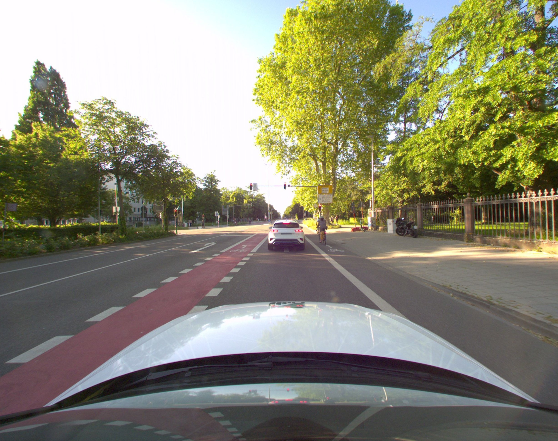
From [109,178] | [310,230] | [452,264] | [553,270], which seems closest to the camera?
[553,270]

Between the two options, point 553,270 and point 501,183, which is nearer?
point 553,270

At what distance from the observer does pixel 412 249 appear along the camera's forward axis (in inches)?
369

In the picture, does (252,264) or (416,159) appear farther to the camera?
(416,159)

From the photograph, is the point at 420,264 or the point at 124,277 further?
the point at 420,264

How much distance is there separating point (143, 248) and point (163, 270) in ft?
24.3

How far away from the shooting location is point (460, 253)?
7740mm

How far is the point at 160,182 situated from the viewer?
2358 cm

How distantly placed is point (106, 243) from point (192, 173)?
1253cm

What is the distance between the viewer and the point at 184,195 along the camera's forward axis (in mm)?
23461

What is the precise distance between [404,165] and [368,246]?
6.37 meters

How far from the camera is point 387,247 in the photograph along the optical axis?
10334 millimetres

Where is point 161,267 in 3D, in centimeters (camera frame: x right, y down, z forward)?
(-390, 153, 744)

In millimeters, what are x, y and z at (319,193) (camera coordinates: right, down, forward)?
(4896, -3217, 26254)

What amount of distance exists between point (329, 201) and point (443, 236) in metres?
15.5

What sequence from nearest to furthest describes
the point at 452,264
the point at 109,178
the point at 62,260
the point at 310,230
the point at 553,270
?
the point at 553,270 < the point at 452,264 < the point at 62,260 < the point at 109,178 < the point at 310,230

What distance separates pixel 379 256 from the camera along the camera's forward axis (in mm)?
8587

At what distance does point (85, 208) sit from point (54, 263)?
17.6 metres

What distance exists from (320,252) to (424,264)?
4.08 meters

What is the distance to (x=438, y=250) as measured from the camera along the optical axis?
8571 mm

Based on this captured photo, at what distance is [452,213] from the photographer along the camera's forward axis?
10.9 metres

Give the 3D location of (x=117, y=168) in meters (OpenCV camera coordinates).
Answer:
(-12.30, -3.96, 17.03)

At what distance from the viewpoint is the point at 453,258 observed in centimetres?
715
